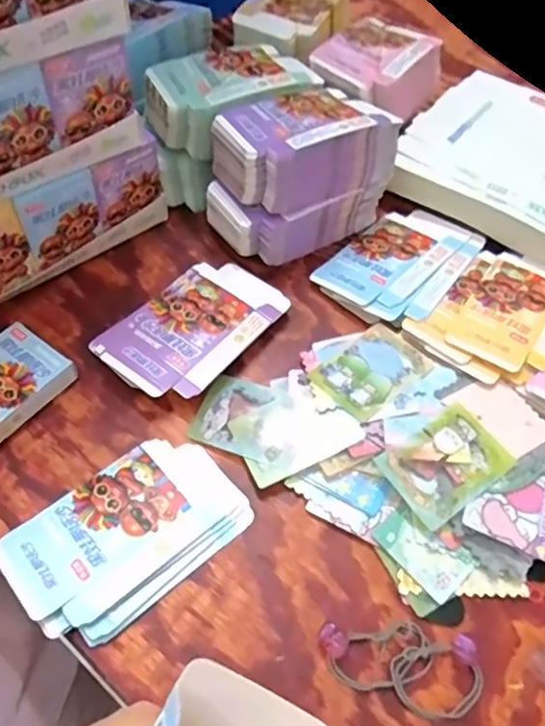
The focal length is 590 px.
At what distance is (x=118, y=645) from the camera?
36.9cm

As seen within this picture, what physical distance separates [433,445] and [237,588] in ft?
0.569

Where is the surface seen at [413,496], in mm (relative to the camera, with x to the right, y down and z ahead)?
(99, 94, 409)

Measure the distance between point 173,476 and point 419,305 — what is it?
255 mm

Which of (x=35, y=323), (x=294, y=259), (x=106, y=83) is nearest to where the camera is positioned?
(x=106, y=83)

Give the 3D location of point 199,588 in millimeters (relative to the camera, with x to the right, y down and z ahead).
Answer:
(-49, 150, 390)

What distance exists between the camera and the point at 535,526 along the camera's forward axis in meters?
0.403

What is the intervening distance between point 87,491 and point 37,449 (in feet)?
0.196

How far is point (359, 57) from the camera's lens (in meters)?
0.572

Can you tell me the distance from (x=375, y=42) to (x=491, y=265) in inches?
10.17

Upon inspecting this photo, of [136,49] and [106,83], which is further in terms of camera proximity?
[136,49]

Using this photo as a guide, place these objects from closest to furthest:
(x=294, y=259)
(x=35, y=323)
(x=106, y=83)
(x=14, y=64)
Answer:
(x=14, y=64) → (x=106, y=83) → (x=35, y=323) → (x=294, y=259)

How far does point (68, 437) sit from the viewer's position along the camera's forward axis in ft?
1.468

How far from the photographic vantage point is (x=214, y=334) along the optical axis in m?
0.484

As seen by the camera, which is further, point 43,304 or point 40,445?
point 43,304

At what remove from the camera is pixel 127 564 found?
384mm

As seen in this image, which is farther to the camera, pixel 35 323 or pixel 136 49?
pixel 136 49

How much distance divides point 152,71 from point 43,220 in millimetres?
182

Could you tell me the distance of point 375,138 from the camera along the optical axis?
0.512 metres

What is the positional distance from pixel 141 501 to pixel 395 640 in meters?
0.193

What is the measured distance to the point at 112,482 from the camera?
420mm

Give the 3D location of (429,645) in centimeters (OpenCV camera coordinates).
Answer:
(9.9, 17.9, 36.9)

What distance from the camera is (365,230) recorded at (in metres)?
0.581
